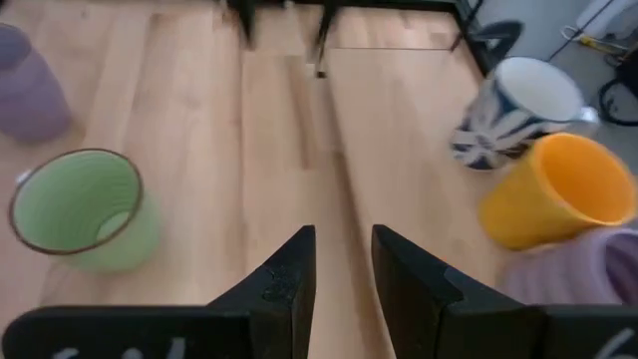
- Turn this picture upside down. Is the green mug at (x=83, y=213) then on the right or left of the lavender mug at (x=583, y=272)?
- right
- If you cut out the green mug at (x=83, y=213) and the white patterned mug at (x=528, y=104) and pasted them in a row reversing their left-to-right order, which would be leftmost, the green mug at (x=83, y=213) or the white patterned mug at (x=528, y=104)?
- the white patterned mug
- Suppose a robot drags the lavender mug at (x=583, y=272) a little to the left. Relative to the image, is that toward the centre or away from the centre?
- toward the centre
